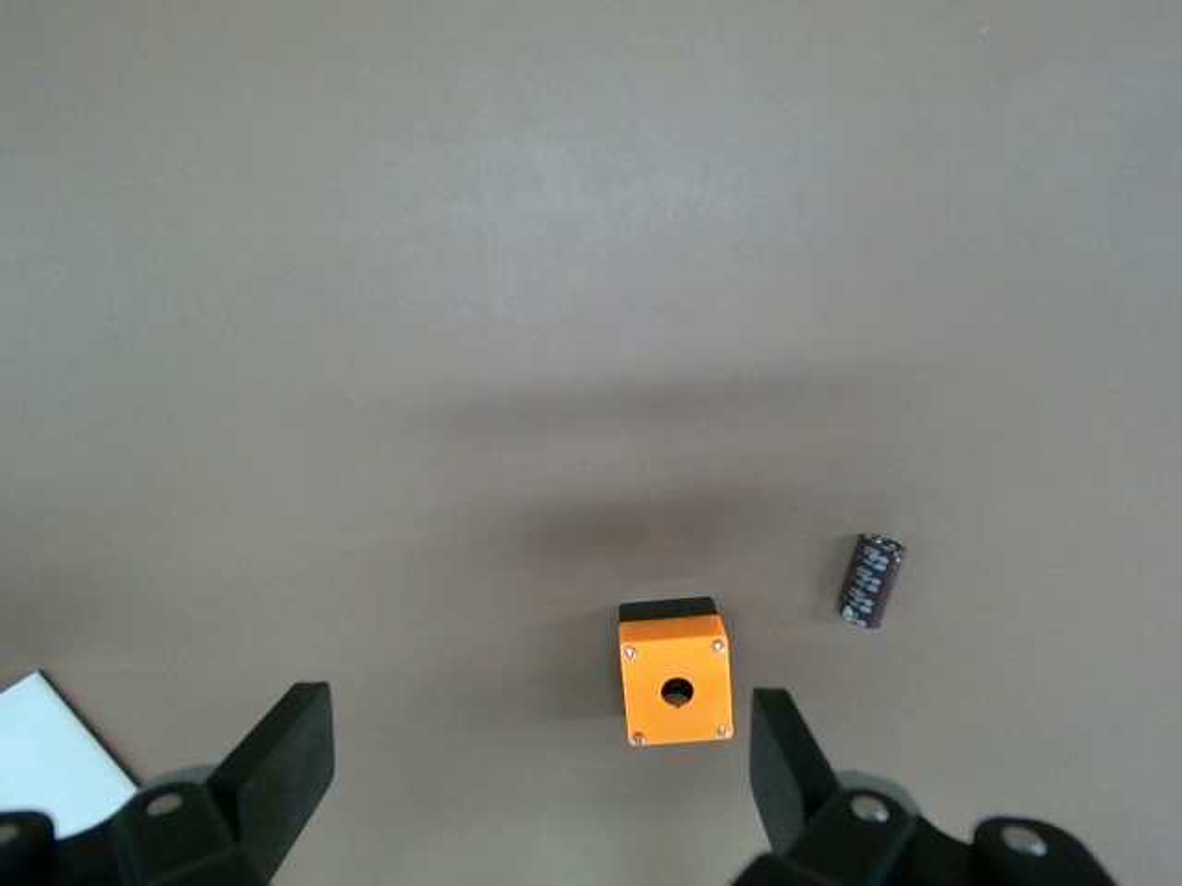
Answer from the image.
| the orange cube camera distance | 49.7 cm |
| the cylinder camera distance | 49.9 cm |
| the cylinder width, estimated | 3.2 cm |
| the cylinder length | 6.7 cm |
